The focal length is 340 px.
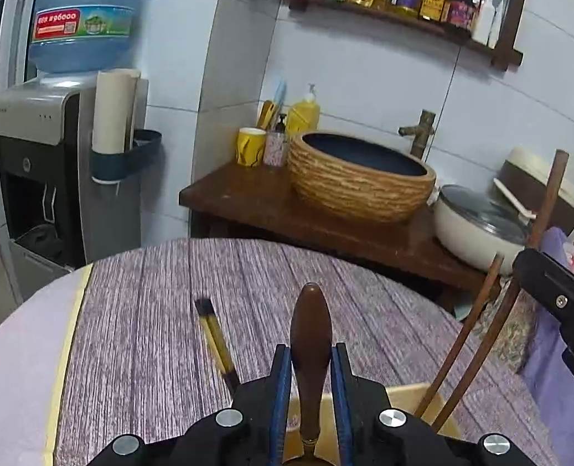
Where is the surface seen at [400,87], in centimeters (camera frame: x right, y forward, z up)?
(34.8, 96.7, 46.9)

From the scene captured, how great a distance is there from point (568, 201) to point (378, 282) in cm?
68.6

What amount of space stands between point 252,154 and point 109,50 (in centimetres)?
52.7

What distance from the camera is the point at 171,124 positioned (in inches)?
31.05

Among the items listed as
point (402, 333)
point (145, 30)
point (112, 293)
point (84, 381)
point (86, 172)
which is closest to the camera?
point (84, 381)

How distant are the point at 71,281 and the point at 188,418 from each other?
11.20 inches

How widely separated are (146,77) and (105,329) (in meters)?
0.649

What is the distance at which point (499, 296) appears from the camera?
67.3cm

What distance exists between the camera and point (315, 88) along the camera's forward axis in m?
1.039

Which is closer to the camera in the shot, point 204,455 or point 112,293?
point 204,455

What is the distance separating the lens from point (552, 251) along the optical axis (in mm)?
620

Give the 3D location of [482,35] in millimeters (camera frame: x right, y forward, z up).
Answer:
(548, 749, 598)

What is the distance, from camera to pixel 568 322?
87mm

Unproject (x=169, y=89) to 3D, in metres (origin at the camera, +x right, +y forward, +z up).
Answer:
(-0.292, 0.750, 0.357)

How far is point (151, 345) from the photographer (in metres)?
0.373

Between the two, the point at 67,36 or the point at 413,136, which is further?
the point at 413,136

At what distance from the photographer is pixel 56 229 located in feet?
2.228

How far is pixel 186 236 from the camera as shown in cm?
91.5

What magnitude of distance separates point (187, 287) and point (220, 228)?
35.8 centimetres

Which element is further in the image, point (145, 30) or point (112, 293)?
point (145, 30)

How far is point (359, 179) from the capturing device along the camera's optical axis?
0.692 m

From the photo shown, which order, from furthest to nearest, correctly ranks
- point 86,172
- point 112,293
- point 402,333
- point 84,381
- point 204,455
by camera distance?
1. point 86,172
2. point 402,333
3. point 112,293
4. point 84,381
5. point 204,455

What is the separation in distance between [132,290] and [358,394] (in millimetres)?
440
